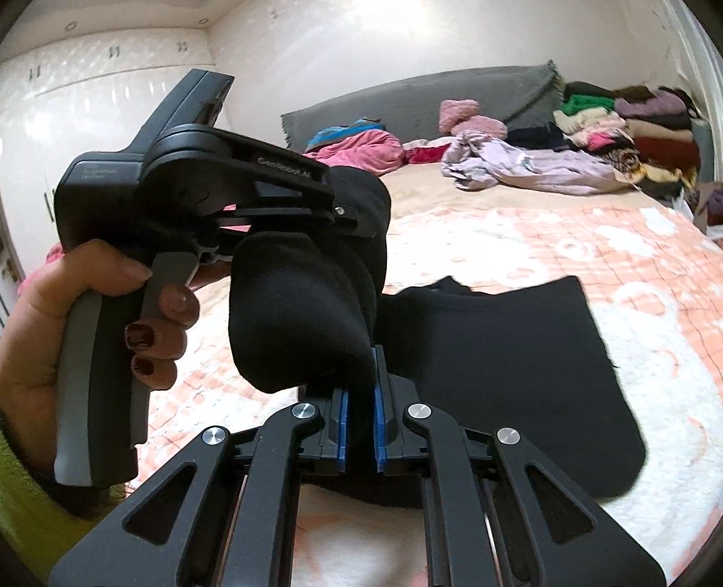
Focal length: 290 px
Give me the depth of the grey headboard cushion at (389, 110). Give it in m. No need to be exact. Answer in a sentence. Its depth is about 1.73 metres.
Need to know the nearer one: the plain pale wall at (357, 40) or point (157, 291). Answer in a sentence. Point (157, 291) is closer.
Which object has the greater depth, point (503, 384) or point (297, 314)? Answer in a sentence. Point (503, 384) is further away.
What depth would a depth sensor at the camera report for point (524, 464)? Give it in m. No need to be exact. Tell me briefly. 0.05 metres.
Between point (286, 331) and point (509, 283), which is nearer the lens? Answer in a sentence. I'd say point (286, 331).
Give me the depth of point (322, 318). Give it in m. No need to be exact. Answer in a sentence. That's 0.10 metres.
